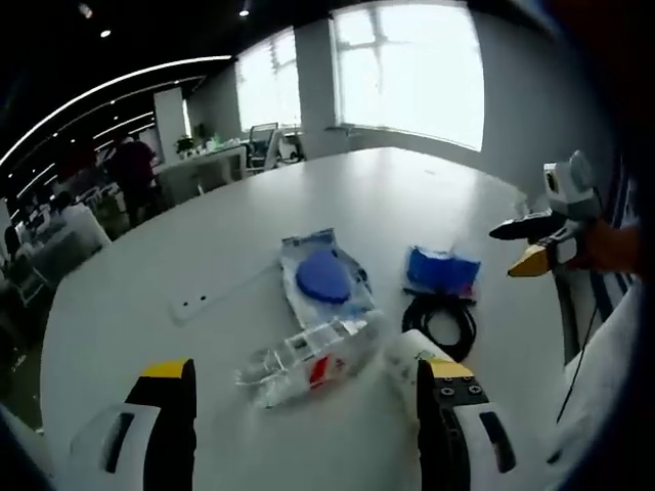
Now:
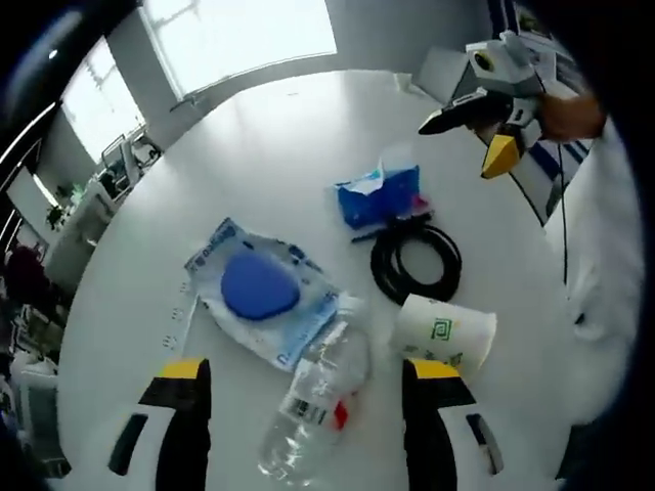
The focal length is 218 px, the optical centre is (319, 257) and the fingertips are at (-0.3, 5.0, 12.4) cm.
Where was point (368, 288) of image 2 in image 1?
[394, 322]
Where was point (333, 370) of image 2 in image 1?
[339, 338]
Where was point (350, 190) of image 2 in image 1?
[420, 252]
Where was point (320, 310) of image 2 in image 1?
[353, 313]
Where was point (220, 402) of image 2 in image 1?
[245, 319]
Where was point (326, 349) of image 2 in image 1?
[343, 327]
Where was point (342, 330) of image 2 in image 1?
[360, 326]
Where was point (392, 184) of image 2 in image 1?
[454, 266]
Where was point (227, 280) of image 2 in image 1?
[306, 264]
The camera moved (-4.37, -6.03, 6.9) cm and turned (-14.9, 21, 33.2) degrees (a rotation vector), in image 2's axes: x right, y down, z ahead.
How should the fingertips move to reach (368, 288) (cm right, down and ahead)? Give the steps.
Same point in image 1: (394, 322)
Lens distortion: small
Without the rotation = (394, 322) rotated by (14.9, -21, -33.2) degrees = (320, 239)
Shift in y = 239 - 288 = -49 px
Pixels from centre = 239 - 257 = -18 px
Depth = (focal length × move down - pixels from centre × move ahead) / shift = (218 × (-6.03) - (-18) × 6.9) / (-49) = (-1314.54 - (-124.2)) / (-49) = -1190.34 / (-49) = 24.3 cm
Right of the camera ≈ 5.6 cm
Down from the camera ≈ 3.6 cm
From the fingertips = (right, down, depth) - fingertips = (5.6, 3.6, 24.3) - (-0.3, 5.0, 12.4) = (5.9, -1.4, 11.9) cm
Between the fingers? no
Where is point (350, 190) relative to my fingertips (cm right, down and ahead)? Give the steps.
Same point in image 1: (420, 252)
Lens distortion: too large to triangulate
Depth ≈ 27.6 cm
Right of the camera ≈ 4.1 cm
Down from the camera ≈ -8.8 cm
From the fingertips = (right, down, depth) - fingertips = (4.1, -8.8, 27.6) - (-0.3, 5.0, 12.4) = (4.4, -13.8, 15.2) cm
Between the fingers? no
